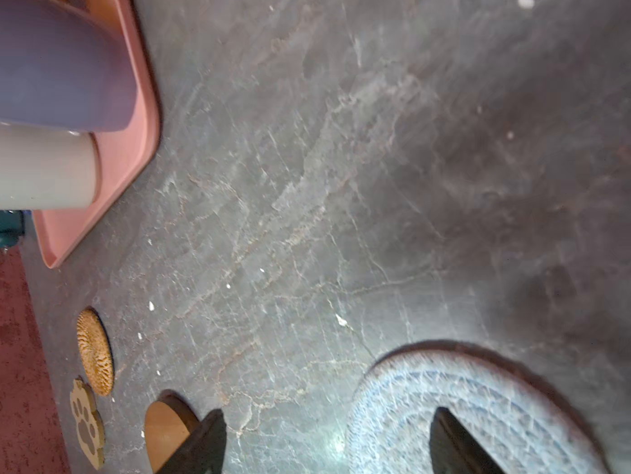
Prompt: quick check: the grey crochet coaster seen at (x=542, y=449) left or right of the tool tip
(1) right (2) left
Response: 1

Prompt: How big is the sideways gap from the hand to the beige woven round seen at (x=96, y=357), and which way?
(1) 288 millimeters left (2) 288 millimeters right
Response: 1

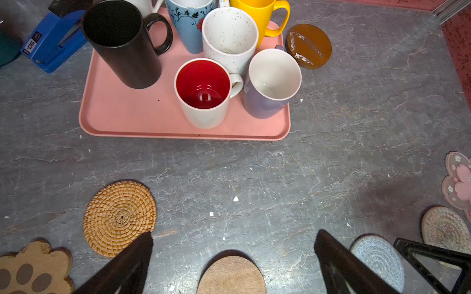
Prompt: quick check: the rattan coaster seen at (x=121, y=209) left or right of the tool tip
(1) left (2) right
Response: 1

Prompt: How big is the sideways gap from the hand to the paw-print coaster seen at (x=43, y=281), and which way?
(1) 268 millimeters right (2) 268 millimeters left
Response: 2

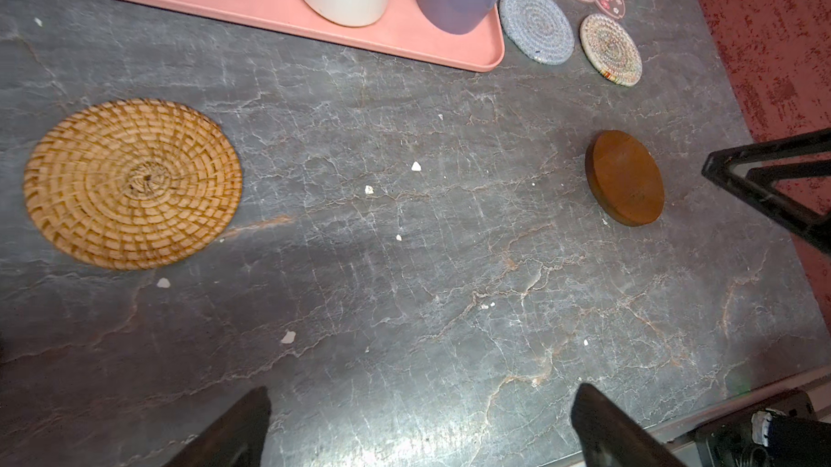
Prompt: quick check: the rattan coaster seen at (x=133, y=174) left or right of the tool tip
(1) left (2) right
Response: 1

